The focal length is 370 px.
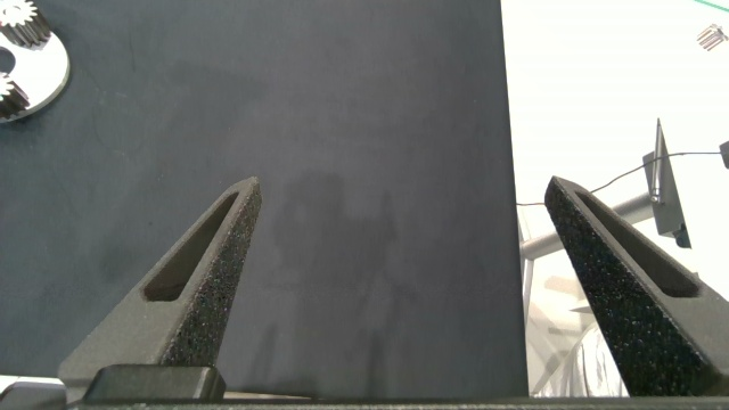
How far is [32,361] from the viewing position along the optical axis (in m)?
0.307

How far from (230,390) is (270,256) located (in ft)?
0.414

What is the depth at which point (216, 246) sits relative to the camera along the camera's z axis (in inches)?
3.63

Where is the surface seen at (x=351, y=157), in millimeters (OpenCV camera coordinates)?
(-22, -57, 444)

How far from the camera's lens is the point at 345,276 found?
39.2 cm

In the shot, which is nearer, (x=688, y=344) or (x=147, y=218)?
(x=688, y=344)

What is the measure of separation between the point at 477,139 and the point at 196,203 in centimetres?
35.4

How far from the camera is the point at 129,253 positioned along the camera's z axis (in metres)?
0.352

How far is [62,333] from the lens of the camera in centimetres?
31.8

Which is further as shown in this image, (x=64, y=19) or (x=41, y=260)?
(x=64, y=19)

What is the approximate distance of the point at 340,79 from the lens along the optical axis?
0.481 metres

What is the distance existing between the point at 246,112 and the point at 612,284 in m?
0.420

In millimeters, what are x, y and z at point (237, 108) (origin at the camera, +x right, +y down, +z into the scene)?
(-155, -114, 433)

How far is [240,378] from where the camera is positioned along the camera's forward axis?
13.22 inches

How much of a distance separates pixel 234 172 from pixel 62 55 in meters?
0.226

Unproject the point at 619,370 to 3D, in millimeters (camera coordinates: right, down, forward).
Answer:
(60, 40, 88)

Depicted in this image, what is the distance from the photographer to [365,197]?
1.409 feet

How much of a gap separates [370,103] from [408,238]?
184 mm

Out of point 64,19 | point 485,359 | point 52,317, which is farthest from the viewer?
point 64,19

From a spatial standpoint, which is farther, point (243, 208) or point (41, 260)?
point (41, 260)

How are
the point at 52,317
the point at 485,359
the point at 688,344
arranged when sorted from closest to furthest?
the point at 688,344 < the point at 52,317 < the point at 485,359

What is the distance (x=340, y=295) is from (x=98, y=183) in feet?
0.880

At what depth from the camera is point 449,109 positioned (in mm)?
503
